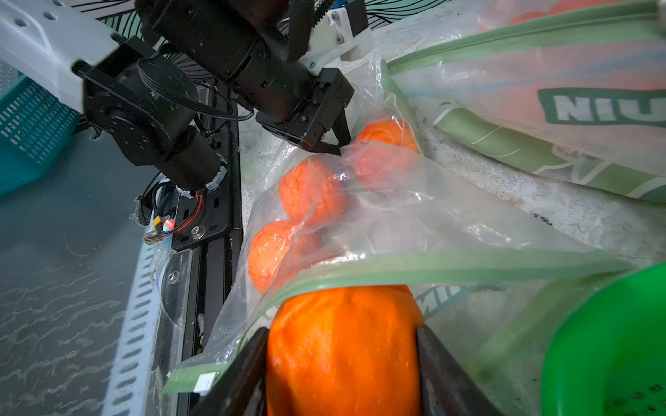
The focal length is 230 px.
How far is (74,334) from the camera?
0.24m

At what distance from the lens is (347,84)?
21.4 centimetres

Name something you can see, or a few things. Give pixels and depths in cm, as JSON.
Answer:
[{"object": "orange", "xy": [342, 352], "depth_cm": 6.6}]

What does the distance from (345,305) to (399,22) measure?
22.38 inches

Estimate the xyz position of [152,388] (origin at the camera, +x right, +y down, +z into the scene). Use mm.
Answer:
(-159, 145, 199)

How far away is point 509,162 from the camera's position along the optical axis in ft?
0.77

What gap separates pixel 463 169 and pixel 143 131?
0.32m

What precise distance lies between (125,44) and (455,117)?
11.81 inches

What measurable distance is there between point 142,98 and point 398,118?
0.760ft

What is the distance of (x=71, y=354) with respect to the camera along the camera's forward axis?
0.23 metres

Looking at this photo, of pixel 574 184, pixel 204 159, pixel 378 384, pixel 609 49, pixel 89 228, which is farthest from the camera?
pixel 89 228

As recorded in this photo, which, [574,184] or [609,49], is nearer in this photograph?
[609,49]

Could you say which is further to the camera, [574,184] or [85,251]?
[85,251]

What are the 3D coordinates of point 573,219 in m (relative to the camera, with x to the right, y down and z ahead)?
(0.209, 0.012, 0.209)

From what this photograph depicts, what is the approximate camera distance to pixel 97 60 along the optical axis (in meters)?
0.19

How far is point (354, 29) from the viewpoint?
9.12 inches

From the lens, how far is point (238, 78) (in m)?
0.18

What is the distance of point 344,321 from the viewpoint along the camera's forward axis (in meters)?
0.07
